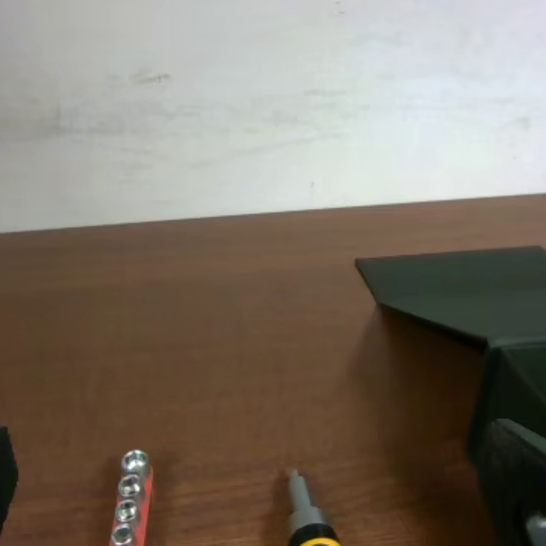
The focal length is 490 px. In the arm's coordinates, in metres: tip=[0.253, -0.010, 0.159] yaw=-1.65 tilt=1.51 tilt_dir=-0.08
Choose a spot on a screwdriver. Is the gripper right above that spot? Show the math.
Screwdriver: pixel (311, 514)
Where the gripper would land: below the image
Gap right in the image ≈ 0.026 m
Gap up in the image ≈ 0.088 m
Image right, in the arm's axes = (cos(yaw), sin(yaw)) = (cos(-1.65), sin(-1.65)) = (-0.079, -0.997)
Image up, in the arm's axes = (-sin(yaw), cos(yaw)) = (0.997, -0.079)
Move = gap right × image right + gap up × image up = 0.026 × (-0.079, -0.997) + 0.088 × (0.997, -0.079) = (0.086, -0.033) m
Target = tip + move = (0.253, -0.010) + (0.086, -0.033) = (0.339, -0.043) m
Length of the move = √(0.086² + (-0.033)²) = 0.092 m
Lined up (within 0.02 m)? 0.092 ≥ 0.02, so no
